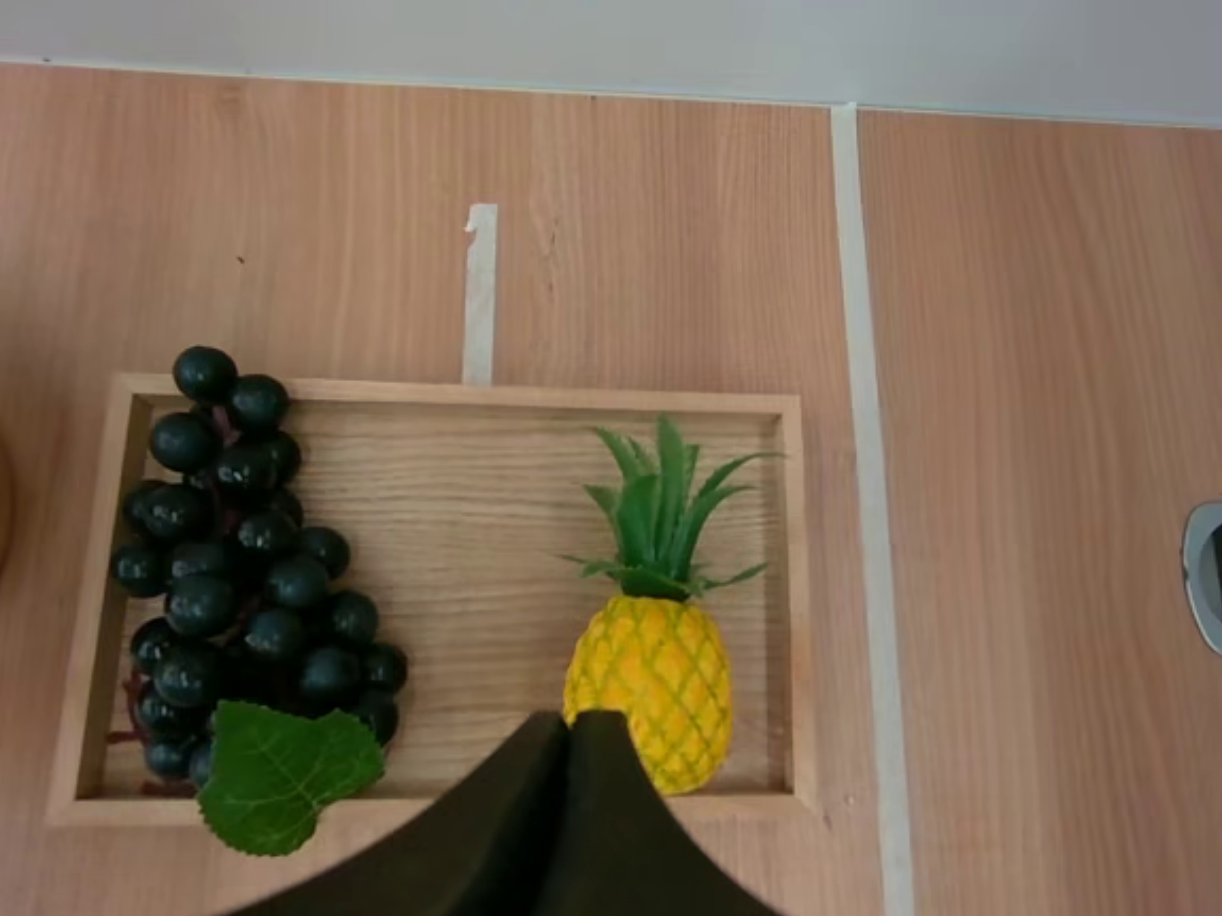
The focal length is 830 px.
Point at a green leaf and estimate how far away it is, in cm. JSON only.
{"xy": [279, 766], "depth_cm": 25.9}
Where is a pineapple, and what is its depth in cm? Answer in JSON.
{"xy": [649, 659], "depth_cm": 26.0}
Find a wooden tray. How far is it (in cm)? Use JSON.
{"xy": [449, 483], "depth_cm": 32.4}
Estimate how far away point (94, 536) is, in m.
0.29
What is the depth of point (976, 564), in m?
0.35
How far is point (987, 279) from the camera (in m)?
0.37
